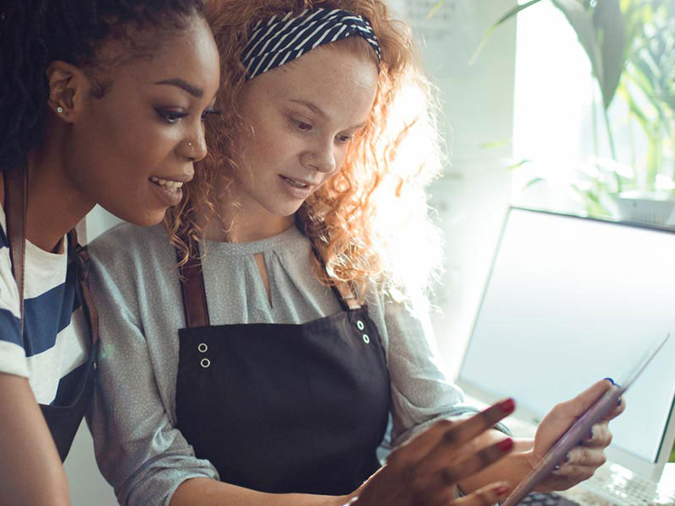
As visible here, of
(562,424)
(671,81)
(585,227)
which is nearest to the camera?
(562,424)

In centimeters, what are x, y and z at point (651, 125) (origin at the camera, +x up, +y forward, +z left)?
(28, 204, -68)

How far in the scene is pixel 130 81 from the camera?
84cm

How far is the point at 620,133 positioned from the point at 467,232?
70 centimetres

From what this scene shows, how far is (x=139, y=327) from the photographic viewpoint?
1.17 meters

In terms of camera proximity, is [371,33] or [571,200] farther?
[571,200]

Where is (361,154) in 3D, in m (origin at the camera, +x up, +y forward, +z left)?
(0.15, 1.39, -0.04)

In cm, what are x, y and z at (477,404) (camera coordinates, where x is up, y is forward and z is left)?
(-24, 144, -22)

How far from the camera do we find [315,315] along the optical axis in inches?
50.5

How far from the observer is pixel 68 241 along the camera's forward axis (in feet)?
3.45

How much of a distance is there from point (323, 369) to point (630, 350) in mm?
520

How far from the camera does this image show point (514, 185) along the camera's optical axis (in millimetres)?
2034

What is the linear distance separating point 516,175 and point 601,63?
33cm

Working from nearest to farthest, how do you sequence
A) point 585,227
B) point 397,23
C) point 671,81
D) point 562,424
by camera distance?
point 562,424
point 397,23
point 585,227
point 671,81

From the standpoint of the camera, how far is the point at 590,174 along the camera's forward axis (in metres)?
1.96

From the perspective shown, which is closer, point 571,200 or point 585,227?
point 585,227

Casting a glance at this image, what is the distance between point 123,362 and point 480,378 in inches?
32.6

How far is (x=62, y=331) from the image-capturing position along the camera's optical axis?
3.32ft

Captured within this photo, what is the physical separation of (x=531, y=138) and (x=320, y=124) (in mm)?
1169

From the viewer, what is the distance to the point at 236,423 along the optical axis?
1.16m

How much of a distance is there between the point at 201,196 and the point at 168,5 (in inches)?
16.0

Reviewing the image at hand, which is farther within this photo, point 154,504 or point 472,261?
point 472,261

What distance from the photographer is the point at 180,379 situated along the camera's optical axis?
3.80 ft
